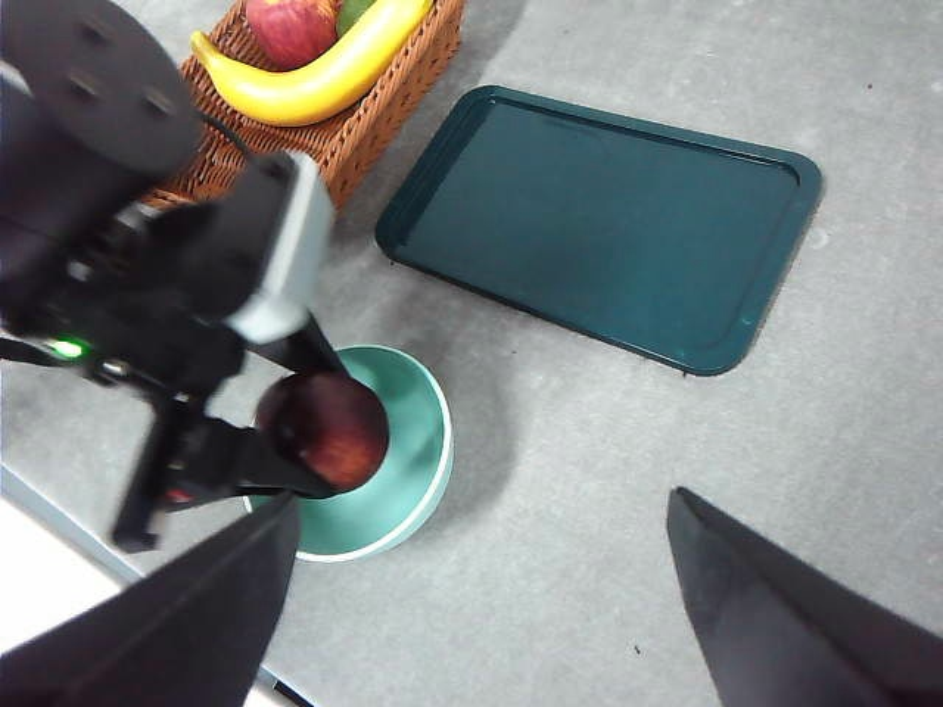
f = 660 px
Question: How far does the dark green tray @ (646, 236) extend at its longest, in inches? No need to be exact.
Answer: Estimated 11 in.

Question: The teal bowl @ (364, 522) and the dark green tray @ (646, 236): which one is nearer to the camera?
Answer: Closer: the teal bowl

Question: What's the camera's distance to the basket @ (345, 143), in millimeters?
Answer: Its depth is about 448 mm.

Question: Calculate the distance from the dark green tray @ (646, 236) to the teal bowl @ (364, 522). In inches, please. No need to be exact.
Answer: Estimated: 10 in.

